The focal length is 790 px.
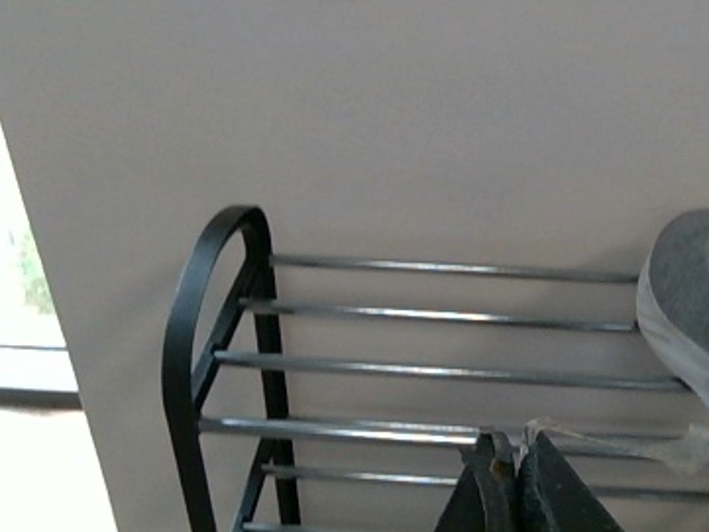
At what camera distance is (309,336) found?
2.110 ft

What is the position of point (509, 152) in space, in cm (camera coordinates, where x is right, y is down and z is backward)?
(11.0, -8.0, -54.4)

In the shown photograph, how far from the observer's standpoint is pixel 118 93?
56.4 centimetres

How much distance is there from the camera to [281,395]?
0.66 m

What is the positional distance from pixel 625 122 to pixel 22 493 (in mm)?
930

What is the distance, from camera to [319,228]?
0.59 meters

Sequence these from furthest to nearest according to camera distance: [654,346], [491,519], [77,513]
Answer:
1. [77,513]
2. [654,346]
3. [491,519]

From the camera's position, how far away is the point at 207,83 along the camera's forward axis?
552 millimetres

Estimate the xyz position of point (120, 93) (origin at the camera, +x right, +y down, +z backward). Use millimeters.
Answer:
(-160, -119, -564)

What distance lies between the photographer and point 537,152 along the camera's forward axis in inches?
21.31

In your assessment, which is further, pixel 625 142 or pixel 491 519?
pixel 625 142

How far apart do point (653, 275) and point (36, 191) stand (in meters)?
0.45

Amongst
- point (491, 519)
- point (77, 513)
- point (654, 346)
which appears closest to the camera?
point (491, 519)

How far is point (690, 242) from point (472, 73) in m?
0.18

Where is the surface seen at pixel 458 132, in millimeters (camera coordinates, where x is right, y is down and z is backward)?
(73, -93, -543)

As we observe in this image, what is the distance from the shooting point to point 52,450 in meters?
1.16

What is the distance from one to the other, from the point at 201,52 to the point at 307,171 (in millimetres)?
107

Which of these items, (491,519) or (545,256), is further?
(545,256)

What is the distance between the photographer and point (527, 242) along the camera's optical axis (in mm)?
573

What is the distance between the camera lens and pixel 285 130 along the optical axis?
562 mm

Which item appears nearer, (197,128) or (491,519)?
(491,519)

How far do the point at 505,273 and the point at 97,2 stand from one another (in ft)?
1.10

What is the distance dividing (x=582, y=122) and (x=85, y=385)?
0.47 meters
